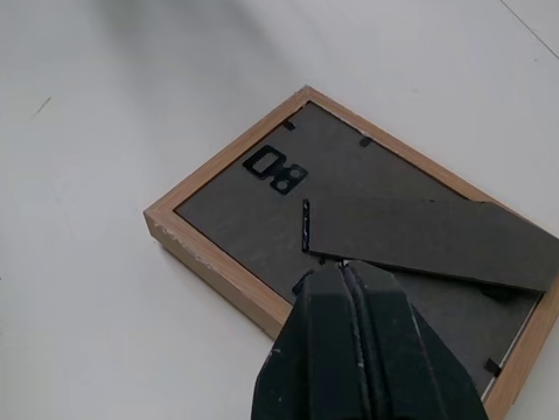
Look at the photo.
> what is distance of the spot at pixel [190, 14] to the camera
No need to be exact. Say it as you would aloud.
Thirty-four centimetres.
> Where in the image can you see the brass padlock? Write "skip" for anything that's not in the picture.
skip
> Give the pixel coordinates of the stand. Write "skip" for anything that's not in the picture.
[435, 244]
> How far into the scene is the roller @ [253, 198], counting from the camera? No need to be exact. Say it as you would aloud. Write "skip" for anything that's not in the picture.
skip
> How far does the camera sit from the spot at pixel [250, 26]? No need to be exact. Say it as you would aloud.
Thirty-four centimetres.
